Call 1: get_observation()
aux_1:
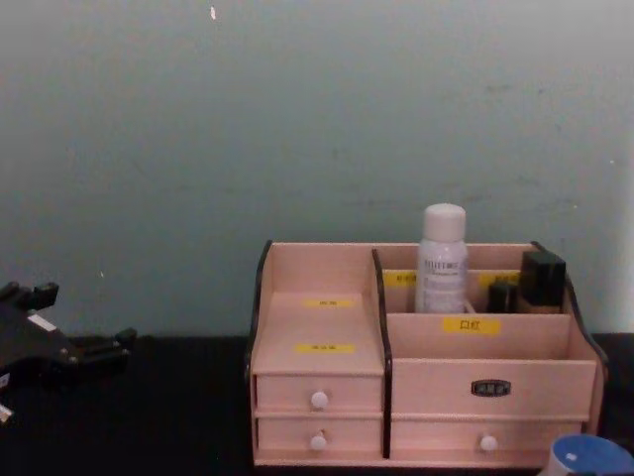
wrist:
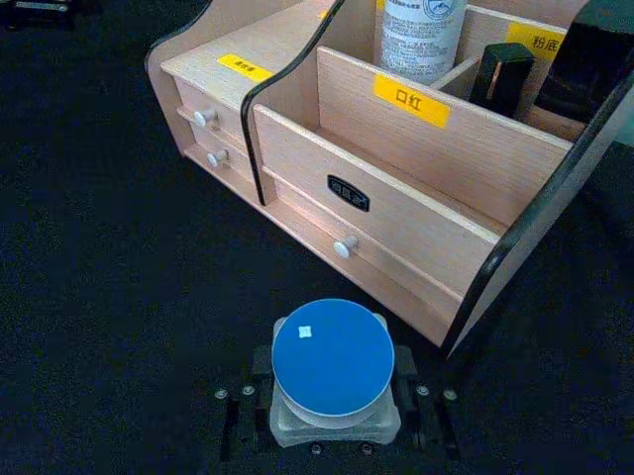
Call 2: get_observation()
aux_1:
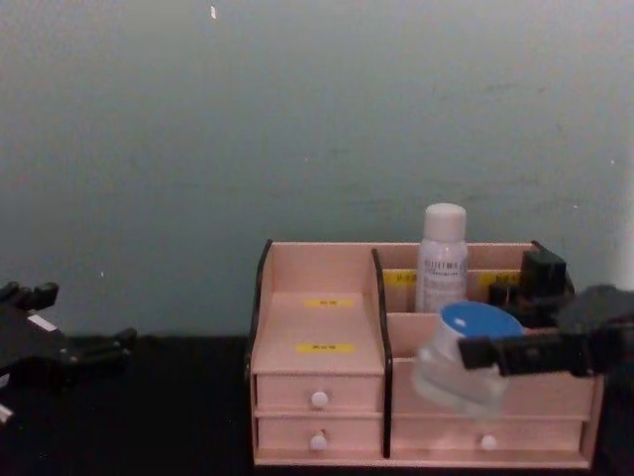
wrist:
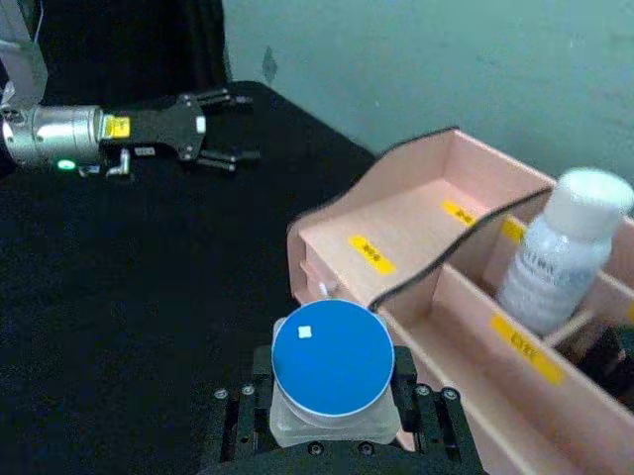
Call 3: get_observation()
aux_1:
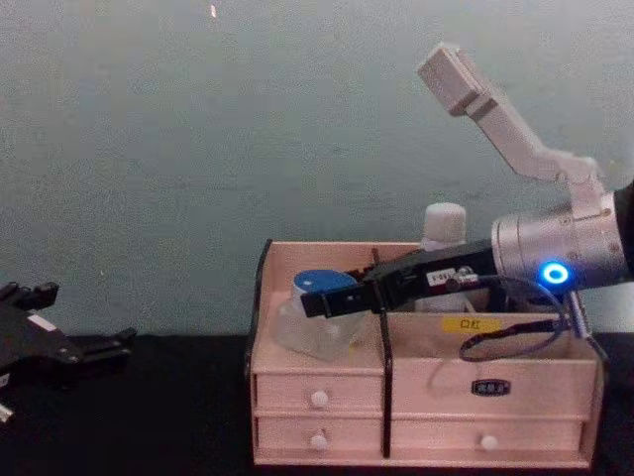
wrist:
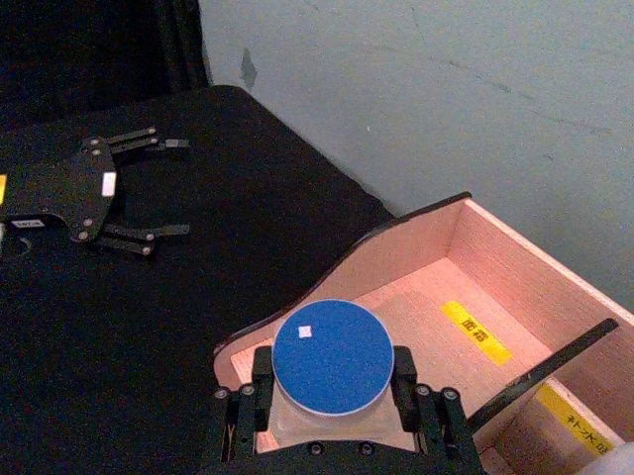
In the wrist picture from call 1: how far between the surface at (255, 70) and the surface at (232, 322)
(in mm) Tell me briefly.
Estimated: 177 mm.

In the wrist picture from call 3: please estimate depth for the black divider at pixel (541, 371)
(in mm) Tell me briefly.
Roughly 173 mm.

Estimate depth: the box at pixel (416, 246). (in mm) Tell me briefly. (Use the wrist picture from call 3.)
Depth: 264 mm.

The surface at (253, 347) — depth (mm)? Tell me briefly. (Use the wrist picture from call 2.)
Its depth is about 350 mm.

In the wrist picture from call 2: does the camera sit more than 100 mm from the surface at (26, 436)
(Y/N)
Y

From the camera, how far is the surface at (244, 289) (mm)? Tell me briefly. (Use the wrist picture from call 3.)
It's about 381 mm away.

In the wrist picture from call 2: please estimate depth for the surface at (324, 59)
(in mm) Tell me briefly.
The depth is 643 mm.

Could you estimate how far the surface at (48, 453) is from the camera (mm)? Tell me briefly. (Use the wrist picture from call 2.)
Its depth is about 283 mm.

